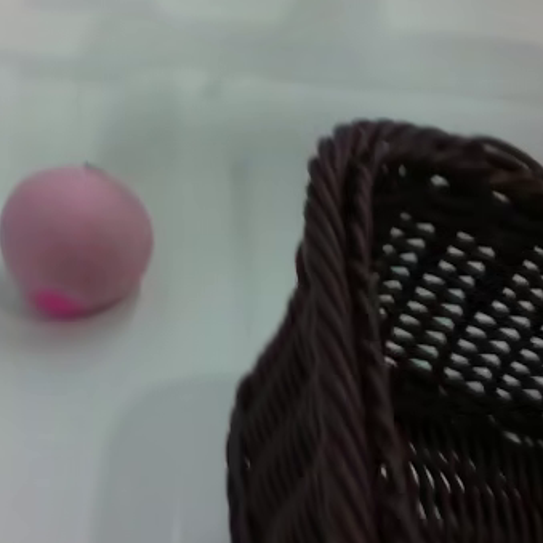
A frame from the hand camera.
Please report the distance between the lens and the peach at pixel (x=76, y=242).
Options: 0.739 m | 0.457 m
0.457 m
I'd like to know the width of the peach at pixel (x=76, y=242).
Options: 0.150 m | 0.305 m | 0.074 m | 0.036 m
0.074 m
